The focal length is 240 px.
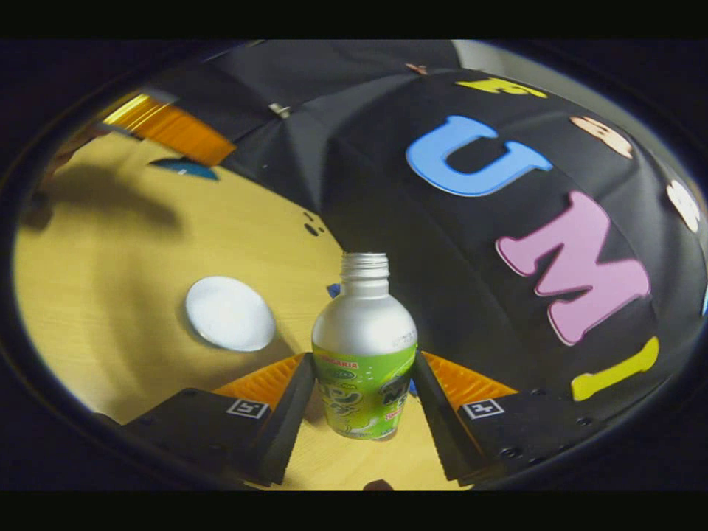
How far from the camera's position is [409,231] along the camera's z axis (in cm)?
49.1

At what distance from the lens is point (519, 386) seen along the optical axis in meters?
0.359

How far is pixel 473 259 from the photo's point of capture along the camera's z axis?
425mm

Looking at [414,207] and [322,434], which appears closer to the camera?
[322,434]

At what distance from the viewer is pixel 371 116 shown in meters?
0.453

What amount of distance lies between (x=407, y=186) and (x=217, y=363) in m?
0.498

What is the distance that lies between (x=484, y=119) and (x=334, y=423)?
662 millimetres

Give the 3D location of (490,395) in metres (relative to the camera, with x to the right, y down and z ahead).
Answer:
(0.057, 0.063, 0.072)

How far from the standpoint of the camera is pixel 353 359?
10.1 cm

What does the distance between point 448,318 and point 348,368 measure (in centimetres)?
41.4

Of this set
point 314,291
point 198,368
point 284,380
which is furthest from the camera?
point 314,291

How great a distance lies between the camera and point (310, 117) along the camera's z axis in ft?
1.558

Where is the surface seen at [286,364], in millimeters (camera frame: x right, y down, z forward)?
(-39, 63, 117)

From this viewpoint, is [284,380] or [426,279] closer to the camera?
[284,380]

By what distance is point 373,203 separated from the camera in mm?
530

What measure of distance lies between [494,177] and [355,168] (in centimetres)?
33.2

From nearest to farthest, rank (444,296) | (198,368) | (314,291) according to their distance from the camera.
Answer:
(198,368) < (314,291) < (444,296)

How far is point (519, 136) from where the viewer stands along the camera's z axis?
13.56 inches

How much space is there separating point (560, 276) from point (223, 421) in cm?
53.7

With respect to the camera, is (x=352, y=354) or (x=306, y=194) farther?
(x=306, y=194)

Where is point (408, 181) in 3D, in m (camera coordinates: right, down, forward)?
(0.121, -0.214, 0.481)

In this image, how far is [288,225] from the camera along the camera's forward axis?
0.453 m

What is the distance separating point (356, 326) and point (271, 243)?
0.982 ft
